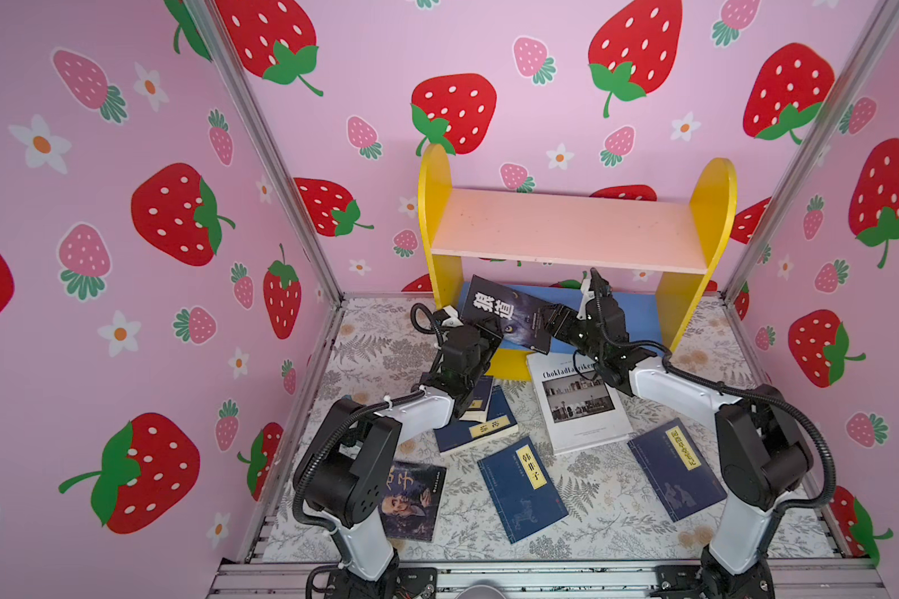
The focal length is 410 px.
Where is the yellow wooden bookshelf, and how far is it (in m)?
(457, 225), 0.793 m
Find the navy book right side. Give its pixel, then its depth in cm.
(668, 456), 90.6 cm
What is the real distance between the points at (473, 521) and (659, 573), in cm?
36.5
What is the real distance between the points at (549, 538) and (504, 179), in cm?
81.0
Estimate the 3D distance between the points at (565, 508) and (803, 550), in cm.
46.3
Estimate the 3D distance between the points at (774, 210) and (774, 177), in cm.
8.1
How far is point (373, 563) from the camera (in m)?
0.616
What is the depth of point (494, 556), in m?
0.796
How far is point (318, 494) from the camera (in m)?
0.486
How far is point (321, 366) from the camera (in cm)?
111.1
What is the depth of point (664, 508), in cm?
85.1
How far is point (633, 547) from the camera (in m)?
0.806
